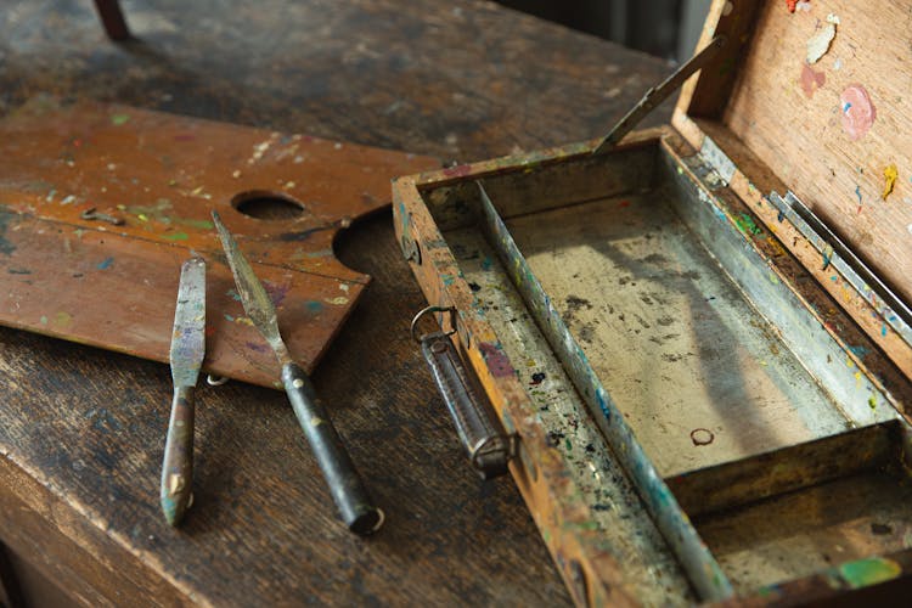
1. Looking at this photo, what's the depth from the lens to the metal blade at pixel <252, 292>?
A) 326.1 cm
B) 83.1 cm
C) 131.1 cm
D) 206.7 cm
B)
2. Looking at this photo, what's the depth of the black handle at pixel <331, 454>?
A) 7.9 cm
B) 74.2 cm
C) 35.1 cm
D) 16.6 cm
B)
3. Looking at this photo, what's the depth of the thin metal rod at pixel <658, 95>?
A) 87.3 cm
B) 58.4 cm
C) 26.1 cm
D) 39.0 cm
A)
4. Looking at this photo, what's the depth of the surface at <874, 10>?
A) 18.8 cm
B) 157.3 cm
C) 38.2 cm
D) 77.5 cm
D)
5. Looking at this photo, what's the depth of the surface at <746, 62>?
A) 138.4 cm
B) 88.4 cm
B)
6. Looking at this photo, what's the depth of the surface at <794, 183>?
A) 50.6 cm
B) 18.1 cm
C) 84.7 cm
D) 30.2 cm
C)
